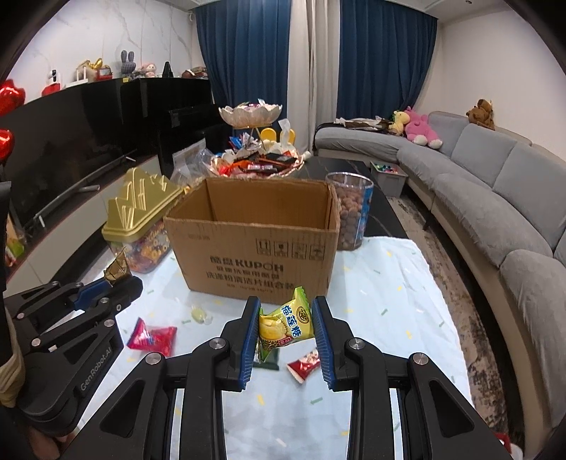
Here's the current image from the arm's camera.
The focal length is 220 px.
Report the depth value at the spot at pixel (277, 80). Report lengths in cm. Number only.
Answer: 197.9
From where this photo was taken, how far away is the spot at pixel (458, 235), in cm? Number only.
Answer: 83.8
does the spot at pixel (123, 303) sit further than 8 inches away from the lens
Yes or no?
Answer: no
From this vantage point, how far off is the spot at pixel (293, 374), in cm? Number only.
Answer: 23.2
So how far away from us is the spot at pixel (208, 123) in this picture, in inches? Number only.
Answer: 76.0
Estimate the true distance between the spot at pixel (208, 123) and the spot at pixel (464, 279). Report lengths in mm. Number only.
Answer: 2509
